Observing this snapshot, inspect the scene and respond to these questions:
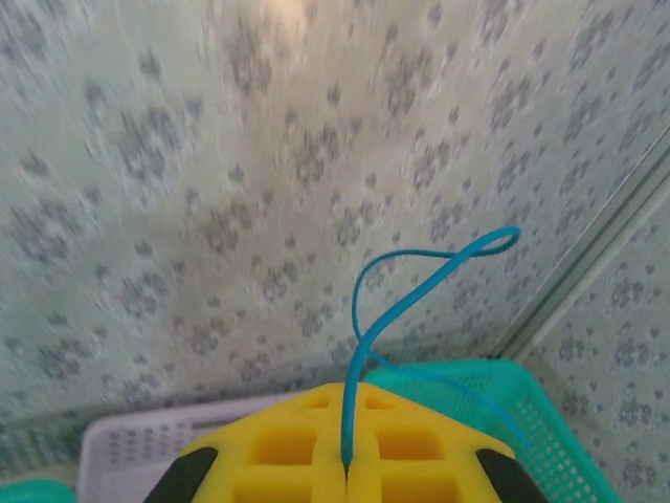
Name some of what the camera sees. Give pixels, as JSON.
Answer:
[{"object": "blue cable", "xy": [361, 315]}]

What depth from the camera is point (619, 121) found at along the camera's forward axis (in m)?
0.452

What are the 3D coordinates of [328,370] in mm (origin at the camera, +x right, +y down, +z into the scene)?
(-15, 153, 533)

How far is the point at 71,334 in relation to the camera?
31.8cm

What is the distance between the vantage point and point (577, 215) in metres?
0.555

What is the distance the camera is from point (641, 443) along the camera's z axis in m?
0.583

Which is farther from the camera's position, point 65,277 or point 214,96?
point 65,277

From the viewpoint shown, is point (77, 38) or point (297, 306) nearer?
point (77, 38)

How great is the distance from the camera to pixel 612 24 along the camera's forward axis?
1.158ft

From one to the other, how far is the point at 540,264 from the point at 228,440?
62.9 centimetres

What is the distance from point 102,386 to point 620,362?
0.673 meters

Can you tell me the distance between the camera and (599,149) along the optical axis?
1.550 feet

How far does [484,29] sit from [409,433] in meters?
0.316

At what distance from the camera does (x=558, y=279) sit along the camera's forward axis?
646 mm

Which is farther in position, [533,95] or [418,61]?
[533,95]

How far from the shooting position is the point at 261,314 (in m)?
0.401

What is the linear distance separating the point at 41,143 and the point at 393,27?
223mm

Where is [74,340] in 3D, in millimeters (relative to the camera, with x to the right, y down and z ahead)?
(-210, 70, 322)
